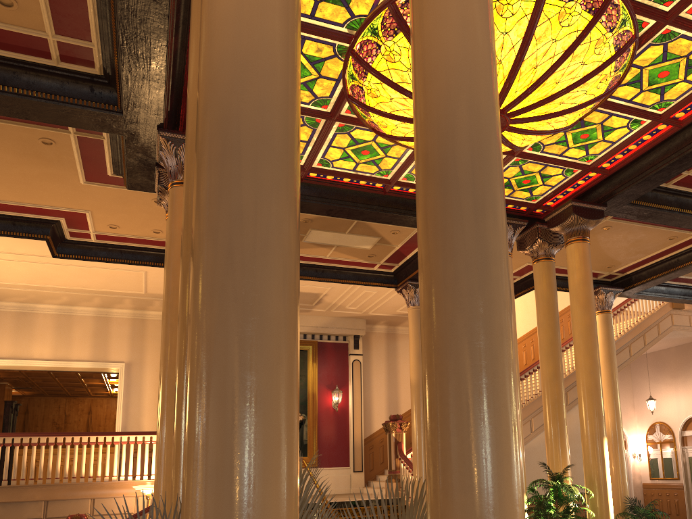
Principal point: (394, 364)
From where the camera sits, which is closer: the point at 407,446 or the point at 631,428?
the point at 407,446

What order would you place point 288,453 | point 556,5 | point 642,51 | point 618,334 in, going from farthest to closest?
point 618,334 > point 642,51 > point 556,5 > point 288,453

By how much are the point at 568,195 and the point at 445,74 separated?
7.44 m

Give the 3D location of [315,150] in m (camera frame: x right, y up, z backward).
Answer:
(-1.01, 2.71, -7.46)

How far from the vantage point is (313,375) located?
630 inches

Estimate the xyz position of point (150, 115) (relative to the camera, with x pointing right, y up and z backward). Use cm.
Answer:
(-260, 264, -622)

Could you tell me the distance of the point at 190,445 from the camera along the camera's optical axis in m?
1.73

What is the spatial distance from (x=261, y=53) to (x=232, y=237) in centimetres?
65

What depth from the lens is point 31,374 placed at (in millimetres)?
14685

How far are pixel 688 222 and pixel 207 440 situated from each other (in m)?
9.86

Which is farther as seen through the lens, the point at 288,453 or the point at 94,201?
the point at 94,201

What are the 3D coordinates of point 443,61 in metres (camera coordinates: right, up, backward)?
(0.18, 1.17, -2.27)

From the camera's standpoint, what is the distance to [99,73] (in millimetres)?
5963

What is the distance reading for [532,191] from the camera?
892 cm

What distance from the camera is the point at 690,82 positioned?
6.47 m

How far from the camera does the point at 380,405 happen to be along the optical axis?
1694 cm

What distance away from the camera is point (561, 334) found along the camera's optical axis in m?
19.9

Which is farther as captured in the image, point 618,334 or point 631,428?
point 631,428

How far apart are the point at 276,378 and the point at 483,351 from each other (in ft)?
2.39

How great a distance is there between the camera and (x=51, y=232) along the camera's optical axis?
9404 mm

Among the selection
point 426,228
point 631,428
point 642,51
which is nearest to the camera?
point 426,228

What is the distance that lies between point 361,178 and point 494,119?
6.25 metres

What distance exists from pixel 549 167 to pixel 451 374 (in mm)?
7027
